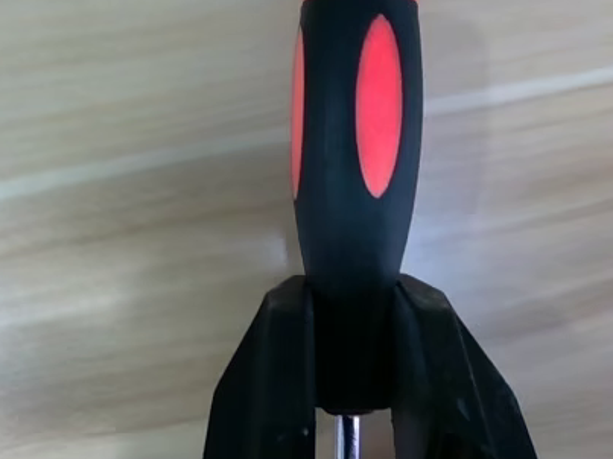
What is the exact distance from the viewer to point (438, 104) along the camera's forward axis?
0.14 metres

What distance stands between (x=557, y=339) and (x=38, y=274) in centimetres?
11.3

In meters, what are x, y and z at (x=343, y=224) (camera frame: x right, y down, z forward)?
(0.006, -0.001, 0.106)

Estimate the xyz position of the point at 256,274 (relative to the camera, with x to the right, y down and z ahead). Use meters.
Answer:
(-0.011, 0.010, 0.129)

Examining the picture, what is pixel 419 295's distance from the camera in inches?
4.20

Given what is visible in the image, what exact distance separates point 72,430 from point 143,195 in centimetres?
5.3

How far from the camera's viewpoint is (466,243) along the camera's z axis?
131 millimetres

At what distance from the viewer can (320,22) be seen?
0.10m

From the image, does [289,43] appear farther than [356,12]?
Yes

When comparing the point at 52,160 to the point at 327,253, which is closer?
the point at 327,253

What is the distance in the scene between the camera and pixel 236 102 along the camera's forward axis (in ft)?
0.44

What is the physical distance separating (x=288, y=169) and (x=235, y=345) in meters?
0.04

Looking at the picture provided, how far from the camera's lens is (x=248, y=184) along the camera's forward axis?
0.13 metres

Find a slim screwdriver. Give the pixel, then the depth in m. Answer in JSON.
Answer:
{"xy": [356, 126], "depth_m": 0.104}

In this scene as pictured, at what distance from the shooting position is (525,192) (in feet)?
0.43

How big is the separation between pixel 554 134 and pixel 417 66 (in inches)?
1.77

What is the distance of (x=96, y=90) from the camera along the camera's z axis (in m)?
0.14
